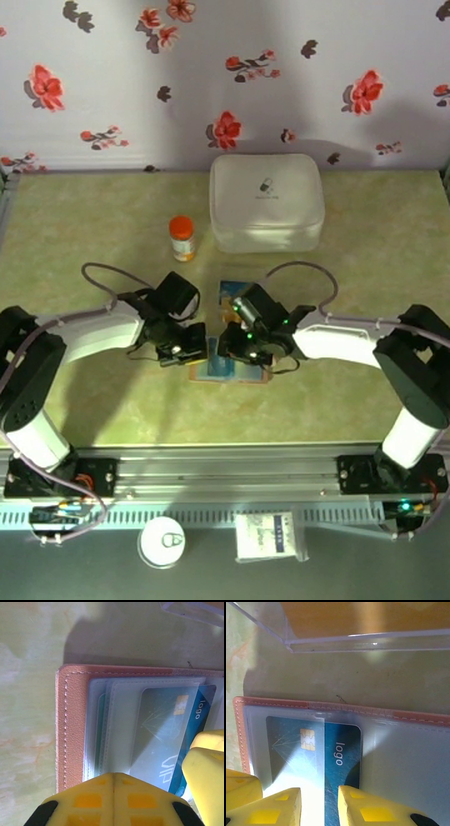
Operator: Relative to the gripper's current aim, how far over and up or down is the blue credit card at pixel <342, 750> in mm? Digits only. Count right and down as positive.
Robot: [11, -20]
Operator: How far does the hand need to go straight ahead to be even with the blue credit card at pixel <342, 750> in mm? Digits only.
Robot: 10
